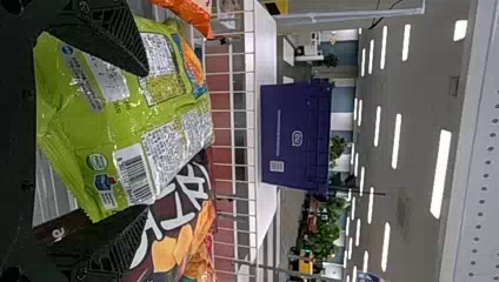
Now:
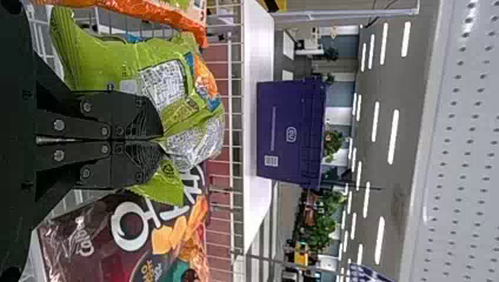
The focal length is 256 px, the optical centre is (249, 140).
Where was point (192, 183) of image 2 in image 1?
[197, 187]
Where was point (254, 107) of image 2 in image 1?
[258, 111]
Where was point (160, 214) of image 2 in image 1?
[161, 223]
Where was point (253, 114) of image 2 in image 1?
[257, 118]
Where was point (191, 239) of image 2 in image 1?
[198, 252]
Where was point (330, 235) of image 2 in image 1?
[334, 242]
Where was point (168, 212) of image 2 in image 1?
[171, 220]
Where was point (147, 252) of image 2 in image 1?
[147, 269]
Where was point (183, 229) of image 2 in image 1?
[188, 241]
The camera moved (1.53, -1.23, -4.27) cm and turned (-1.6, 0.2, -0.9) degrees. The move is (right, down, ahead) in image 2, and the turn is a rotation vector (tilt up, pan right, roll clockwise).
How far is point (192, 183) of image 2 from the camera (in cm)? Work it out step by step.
Same point in image 1: (197, 187)
Lens distortion: small
Corrected for the turn = (197, 187) rotated by (1.6, -0.2, 0.9) degrees = (196, 179)
Disparity in x = 196 - 192 = 4 px, too small to triangulate
Depth: about 33.8 cm
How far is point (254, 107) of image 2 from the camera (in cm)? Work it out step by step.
Same point in image 1: (258, 111)
Lens distortion: small
Corrected for the turn = (258, 111) rotated by (1.6, -0.2, 0.9) degrees = (258, 104)
Disparity in x = 258 - 254 = 4 px, too small to triangulate
Depth: about 125.2 cm
